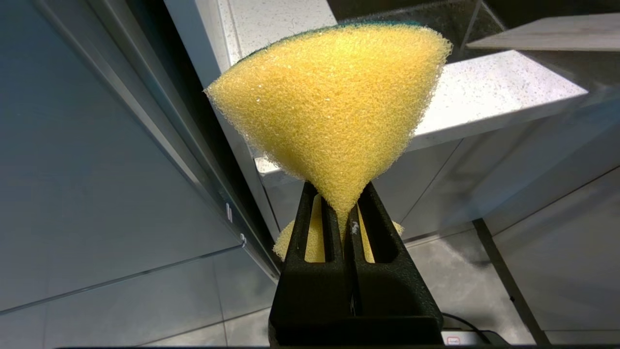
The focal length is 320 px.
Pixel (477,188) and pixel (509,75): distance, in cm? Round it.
35
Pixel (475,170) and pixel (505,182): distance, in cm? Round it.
21
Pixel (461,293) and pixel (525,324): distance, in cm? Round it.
21
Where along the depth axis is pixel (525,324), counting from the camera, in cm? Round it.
105
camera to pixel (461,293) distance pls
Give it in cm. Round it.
111
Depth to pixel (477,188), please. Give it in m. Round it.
0.73
